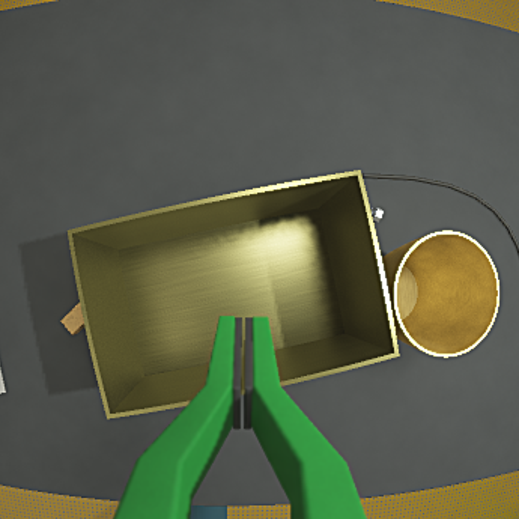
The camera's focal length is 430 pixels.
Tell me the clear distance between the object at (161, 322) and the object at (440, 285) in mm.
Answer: 6 millimeters
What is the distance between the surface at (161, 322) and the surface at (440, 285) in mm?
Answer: 284 millimeters
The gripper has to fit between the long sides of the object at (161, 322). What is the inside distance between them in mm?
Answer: 133 millimeters
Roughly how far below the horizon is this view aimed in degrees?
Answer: 84 deg
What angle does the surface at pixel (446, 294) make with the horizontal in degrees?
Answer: 83 deg
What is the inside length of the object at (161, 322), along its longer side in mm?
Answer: 212 millimeters
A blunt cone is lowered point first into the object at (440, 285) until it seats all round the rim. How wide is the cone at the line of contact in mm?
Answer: 95 millimeters
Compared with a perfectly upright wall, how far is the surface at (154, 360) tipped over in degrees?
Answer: 90 deg
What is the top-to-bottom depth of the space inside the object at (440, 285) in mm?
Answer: 132 millimeters
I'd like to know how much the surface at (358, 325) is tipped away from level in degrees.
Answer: 90 deg
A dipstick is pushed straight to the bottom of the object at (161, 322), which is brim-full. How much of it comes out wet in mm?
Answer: 138 millimeters
